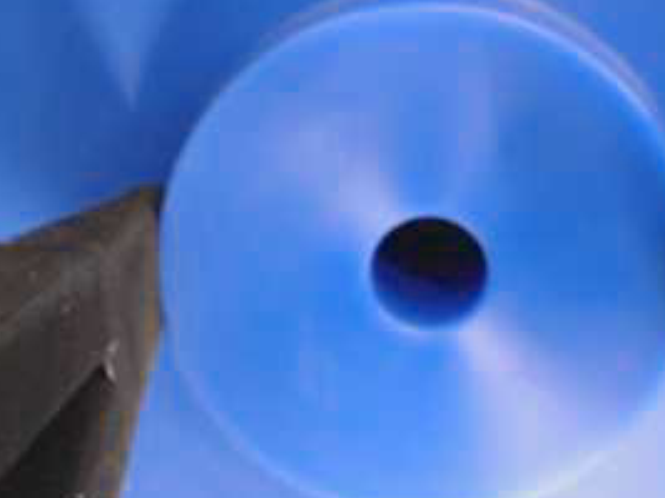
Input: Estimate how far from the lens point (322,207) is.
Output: 15.4 cm.
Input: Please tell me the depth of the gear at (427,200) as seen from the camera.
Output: 15.2 cm.
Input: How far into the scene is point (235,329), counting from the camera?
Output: 15.9 cm.
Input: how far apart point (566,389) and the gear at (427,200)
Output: 2.4 cm.
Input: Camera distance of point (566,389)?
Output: 15.8 cm.
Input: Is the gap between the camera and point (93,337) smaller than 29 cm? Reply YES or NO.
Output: YES.
